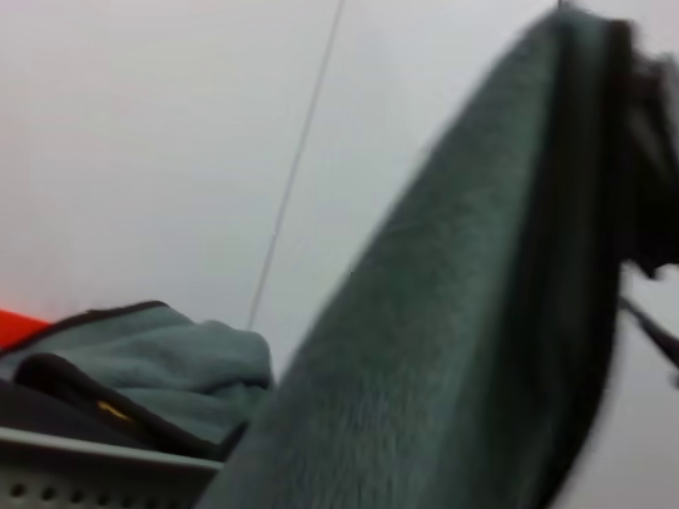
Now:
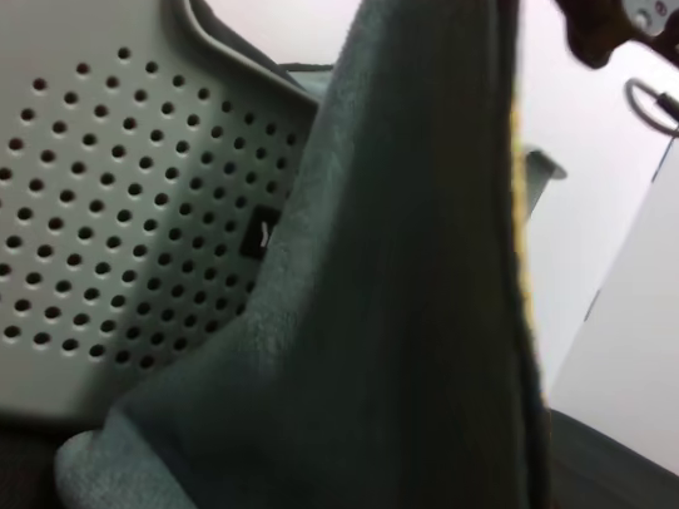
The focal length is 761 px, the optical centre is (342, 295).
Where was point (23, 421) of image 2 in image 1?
out of view
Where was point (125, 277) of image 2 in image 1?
out of view
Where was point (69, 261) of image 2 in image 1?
out of view
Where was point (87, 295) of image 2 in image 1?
out of view
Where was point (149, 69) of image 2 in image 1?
out of view
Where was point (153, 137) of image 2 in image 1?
out of view
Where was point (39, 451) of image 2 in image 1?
out of view
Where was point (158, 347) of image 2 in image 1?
out of view
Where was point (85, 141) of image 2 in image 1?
out of view
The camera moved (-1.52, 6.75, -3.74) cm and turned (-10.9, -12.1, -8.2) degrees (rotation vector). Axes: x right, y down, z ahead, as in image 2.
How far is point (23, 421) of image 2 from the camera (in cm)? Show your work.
In image 1: out of view, so can't triangulate
Estimated depth ≈ 27.8 cm
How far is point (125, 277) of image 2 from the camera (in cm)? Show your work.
In image 1: out of view, so can't triangulate
Estimated depth ≈ 28.0 cm
